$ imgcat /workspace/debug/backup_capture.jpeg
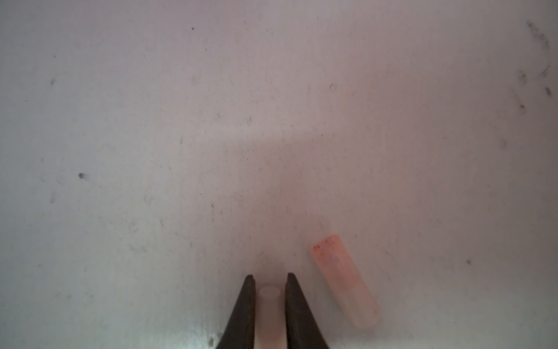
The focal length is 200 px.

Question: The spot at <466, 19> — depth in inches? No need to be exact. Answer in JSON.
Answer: {"estimate_in": 4}

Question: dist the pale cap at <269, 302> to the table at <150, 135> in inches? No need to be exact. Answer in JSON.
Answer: {"estimate_in": 4}

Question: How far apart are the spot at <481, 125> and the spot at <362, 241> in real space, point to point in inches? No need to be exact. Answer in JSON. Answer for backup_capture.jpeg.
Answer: {"estimate_in": 3}

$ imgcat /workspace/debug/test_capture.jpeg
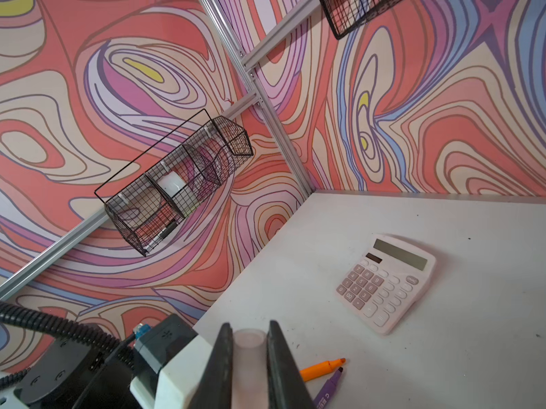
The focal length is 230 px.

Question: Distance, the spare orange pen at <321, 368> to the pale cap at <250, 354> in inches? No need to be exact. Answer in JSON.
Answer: {"estimate_in": 14}

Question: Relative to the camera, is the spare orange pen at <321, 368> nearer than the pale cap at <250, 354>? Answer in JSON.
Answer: {"estimate": false}

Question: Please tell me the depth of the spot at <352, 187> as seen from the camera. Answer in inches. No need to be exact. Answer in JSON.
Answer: {"estimate_in": 30}

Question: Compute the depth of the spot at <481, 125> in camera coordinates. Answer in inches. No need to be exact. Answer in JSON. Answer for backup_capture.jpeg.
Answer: {"estimate_in": 4}

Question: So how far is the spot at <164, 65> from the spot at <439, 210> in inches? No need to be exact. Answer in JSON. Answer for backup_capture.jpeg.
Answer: {"estimate_in": 6}

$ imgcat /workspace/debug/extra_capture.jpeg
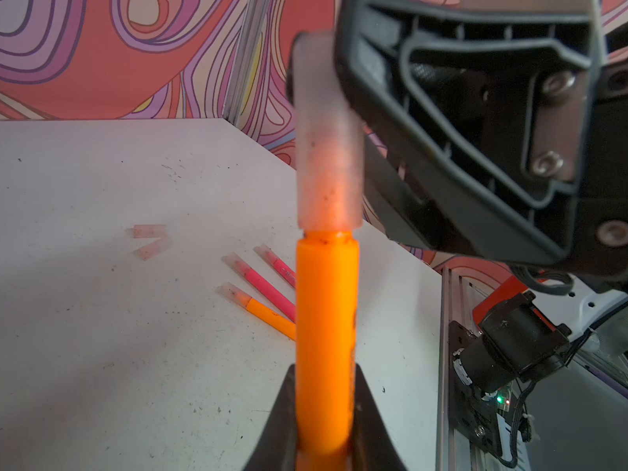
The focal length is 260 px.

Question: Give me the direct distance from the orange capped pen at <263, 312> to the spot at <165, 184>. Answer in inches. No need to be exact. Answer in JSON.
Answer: {"estimate_in": 11}

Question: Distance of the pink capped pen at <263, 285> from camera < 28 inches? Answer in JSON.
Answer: {"estimate": true}

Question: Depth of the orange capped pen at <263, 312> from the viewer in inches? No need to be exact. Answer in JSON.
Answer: {"estimate_in": 13}

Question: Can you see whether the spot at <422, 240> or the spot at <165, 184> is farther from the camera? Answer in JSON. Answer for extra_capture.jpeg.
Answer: {"estimate": "spot at <165, 184>"}

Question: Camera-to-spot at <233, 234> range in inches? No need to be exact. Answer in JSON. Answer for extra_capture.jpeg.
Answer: {"estimate_in": 17}

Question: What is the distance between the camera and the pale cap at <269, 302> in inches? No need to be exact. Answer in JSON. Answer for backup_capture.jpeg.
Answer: {"estimate_in": 4}

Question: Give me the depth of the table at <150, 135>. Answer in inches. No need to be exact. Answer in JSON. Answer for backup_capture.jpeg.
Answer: {"estimate_in": 4}

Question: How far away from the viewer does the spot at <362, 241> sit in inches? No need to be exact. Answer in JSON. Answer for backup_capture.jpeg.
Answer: {"estimate_in": 4}

